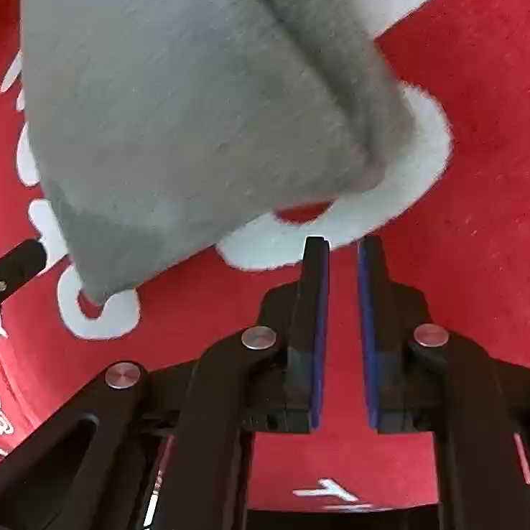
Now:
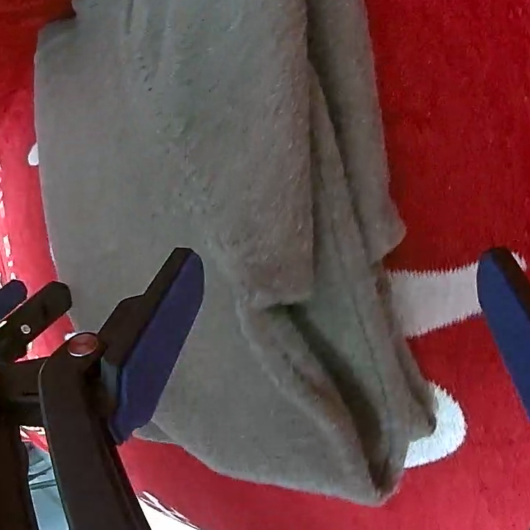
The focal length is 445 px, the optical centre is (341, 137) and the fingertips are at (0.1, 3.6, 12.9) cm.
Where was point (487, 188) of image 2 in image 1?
out of view
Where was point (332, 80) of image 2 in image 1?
out of view
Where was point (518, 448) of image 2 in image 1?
[515, 150]
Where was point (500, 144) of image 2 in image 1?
out of view
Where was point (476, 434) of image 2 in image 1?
[463, 135]
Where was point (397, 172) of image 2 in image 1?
out of view
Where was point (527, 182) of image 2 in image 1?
out of view
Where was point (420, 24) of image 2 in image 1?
out of view
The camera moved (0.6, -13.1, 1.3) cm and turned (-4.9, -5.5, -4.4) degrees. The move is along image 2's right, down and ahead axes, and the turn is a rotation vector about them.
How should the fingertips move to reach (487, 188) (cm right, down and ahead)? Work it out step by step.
In image 1: out of view, so can't triangulate
Depth by eye ≈ 15.3 cm
Right of the camera ≈ 5.2 cm
Down from the camera ≈ 1.8 cm
From the fingertips = (right, down, depth) - fingertips = (5.2, 1.8, 15.3) - (0.1, 3.6, 12.9) = (5.1, -1.8, 2.4) cm
If I closed now, would that point be between the fingertips? no
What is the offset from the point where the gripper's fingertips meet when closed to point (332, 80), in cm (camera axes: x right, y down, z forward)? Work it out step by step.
In image 1: out of view, so can't triangulate
Depth by eye ≈ 16.1 cm
Right of the camera = (x - centre x) * depth / focal length = (332 - 341) * 16.1 / 445 = -0.3 cm
Down from the camera = (y - centre y) * depth / focal length = (80 - 137) * 16.1 / 445 = -2.1 cm
From the fingertips = (right, down, depth) - fingertips = (-0.3, -2.1, 16.1) - (0.1, 3.6, 12.9) = (-0.4, -5.7, 3.2) cm
If I closed now, would that point be between the fingertips? no
